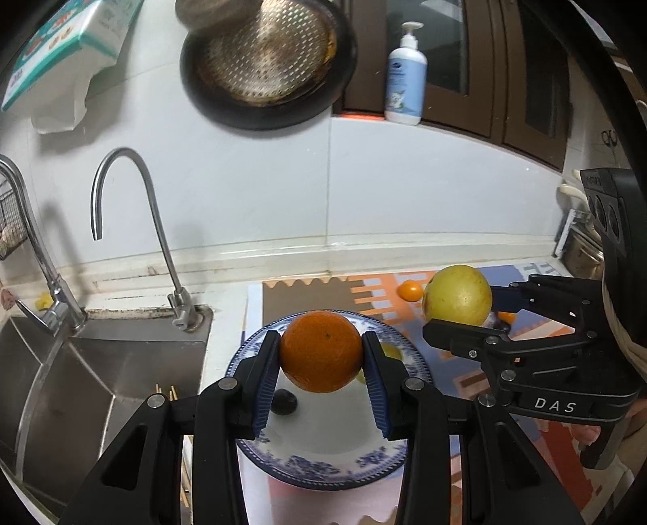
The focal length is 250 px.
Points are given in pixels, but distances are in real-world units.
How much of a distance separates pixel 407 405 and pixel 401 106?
0.385 m

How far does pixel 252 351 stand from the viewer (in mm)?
266

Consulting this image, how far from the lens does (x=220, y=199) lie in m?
0.331

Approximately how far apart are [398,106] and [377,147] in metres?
0.081

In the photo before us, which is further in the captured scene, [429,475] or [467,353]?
[467,353]

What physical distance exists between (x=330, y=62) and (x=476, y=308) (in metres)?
0.292

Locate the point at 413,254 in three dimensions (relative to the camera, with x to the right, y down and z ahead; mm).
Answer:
(167, -36, 424)

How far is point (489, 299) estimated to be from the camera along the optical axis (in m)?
0.131

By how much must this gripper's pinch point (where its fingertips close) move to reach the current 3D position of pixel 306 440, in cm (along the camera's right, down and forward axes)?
(-1.2, 11.6, 5.9)

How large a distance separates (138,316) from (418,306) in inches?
17.64

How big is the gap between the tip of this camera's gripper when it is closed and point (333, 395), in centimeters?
13.5

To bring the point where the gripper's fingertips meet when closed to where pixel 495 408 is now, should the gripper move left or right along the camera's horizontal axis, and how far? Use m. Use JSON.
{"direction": "right", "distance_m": 0.056}

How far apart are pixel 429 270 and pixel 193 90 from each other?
47.3 cm

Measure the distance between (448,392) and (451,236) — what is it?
0.312 m

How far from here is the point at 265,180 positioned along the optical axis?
32.7cm

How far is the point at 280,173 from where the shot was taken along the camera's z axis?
325 millimetres

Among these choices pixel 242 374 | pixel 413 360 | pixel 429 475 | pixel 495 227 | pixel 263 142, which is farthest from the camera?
pixel 495 227

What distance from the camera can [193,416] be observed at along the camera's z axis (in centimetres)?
6.5

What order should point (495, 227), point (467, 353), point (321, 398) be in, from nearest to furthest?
point (467, 353) < point (321, 398) < point (495, 227)

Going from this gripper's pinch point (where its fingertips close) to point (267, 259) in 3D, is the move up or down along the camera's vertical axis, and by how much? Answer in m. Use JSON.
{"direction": "up", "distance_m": 0.059}

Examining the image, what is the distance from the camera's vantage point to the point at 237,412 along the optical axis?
6.8 centimetres

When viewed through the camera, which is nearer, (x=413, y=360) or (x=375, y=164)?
(x=413, y=360)

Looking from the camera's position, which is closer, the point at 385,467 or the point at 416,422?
the point at 416,422

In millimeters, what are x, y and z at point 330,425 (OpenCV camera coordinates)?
(9, 143, 203)

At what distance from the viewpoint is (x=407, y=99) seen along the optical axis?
289mm

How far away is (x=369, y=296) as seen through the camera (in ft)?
1.201

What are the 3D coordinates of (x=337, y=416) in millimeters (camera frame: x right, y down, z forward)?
(16, 138, 211)
